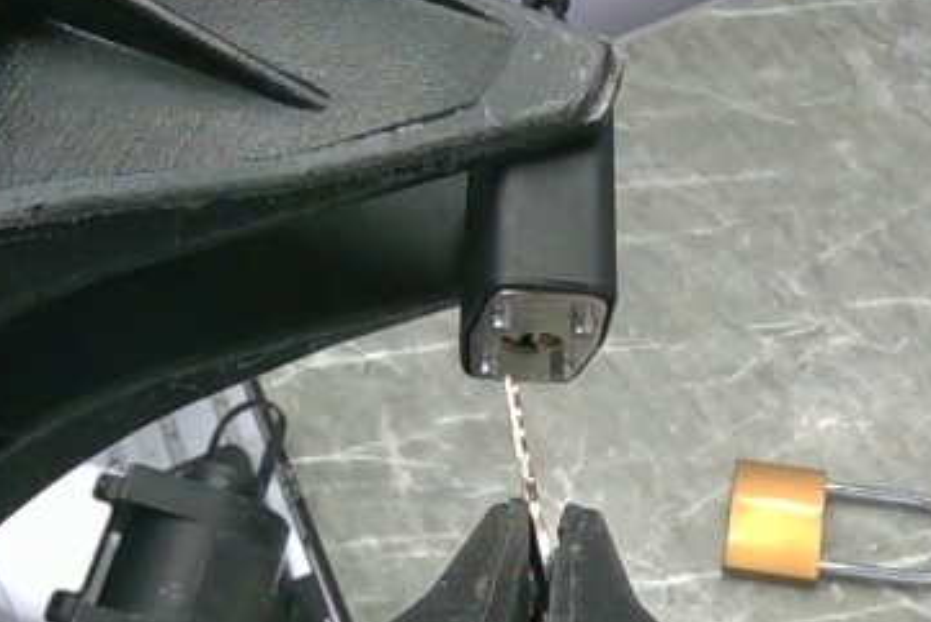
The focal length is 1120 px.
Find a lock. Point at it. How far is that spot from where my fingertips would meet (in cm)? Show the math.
Where the fingertips would meet: at (544, 531), depth ≈ 14.9 cm
Lock: at (774, 509), depth ≈ 53.9 cm
Ahead = object depth − fingertip depth = 53.9 − 14.9 = 39.0 cm
Right of the fingertips ≈ 9.6 cm
Down from the fingertips ≈ 3.9 cm
Straight-line distance = √(ahead² + right² + down²) = √(39.0² + 9.6² + 3.9²) = 40.4 cm
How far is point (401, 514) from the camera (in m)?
0.568
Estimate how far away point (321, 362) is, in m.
0.609
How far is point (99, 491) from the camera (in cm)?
41.9
